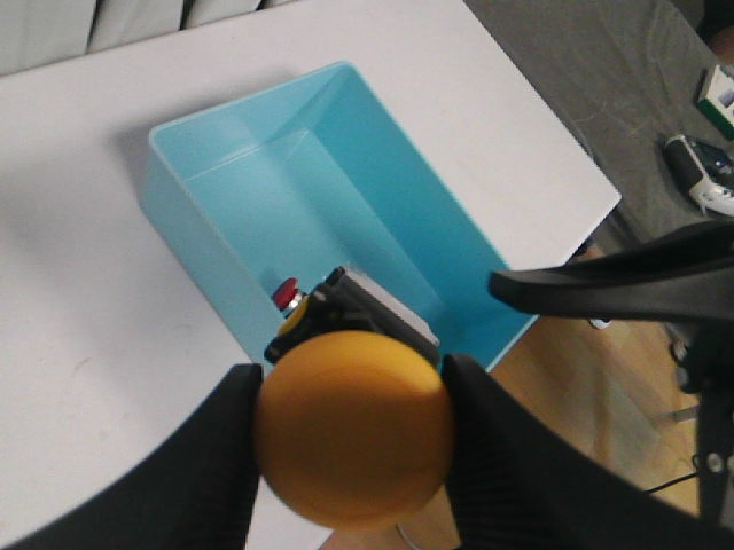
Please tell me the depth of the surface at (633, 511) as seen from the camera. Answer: Looking through the camera, the surface at (633, 511) is about 68 mm away.
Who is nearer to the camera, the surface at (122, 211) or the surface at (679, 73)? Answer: Comparing the surface at (122, 211) and the surface at (679, 73), the smaller distance from the camera belongs to the surface at (122, 211).
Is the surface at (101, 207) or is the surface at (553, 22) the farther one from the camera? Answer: Of the surface at (101, 207) and the surface at (553, 22), the one with the larger depth is the surface at (553, 22).
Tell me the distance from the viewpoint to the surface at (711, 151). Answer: The surface at (711, 151) has a depth from the camera of 1066 mm.
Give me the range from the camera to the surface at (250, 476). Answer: The range from the camera to the surface at (250, 476) is 105 mm.
